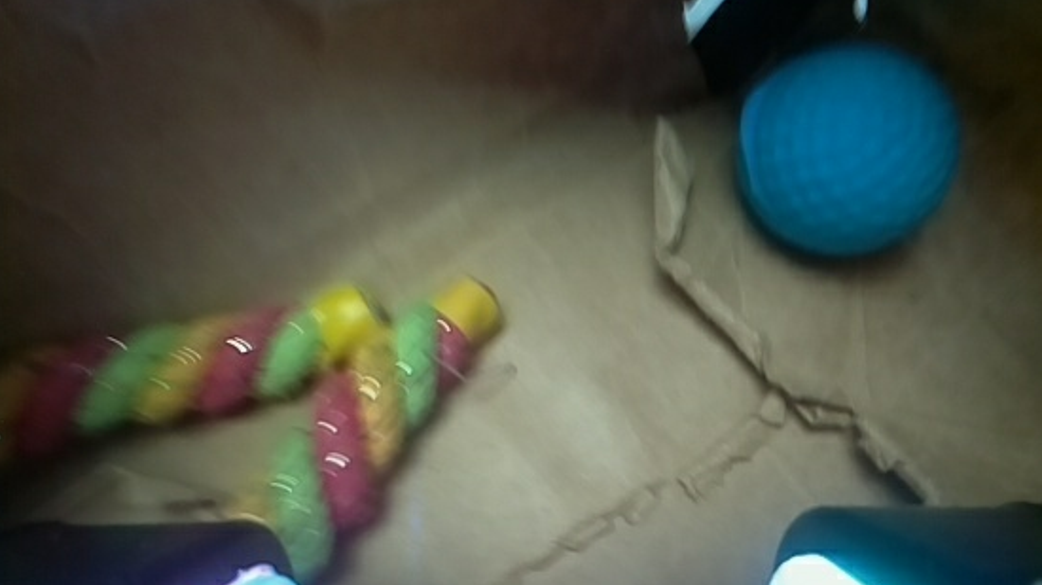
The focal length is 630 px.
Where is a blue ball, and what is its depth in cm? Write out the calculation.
Pixel: (849, 137)
Opposite edges: (739, 150), (957, 150)
Span in the image = 957 − 739 = 218 px
True span ≈ 3.9 cm
Depth = focal length × true span / span in the image = 630 × 3.9 / 218 = 11.3 cm
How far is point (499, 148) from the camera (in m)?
0.143
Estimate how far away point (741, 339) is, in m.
0.125
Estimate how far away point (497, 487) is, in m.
0.116
